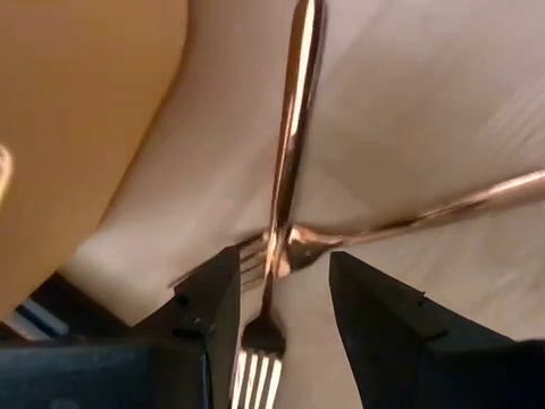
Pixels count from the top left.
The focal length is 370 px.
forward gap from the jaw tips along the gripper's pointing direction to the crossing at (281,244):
2in.
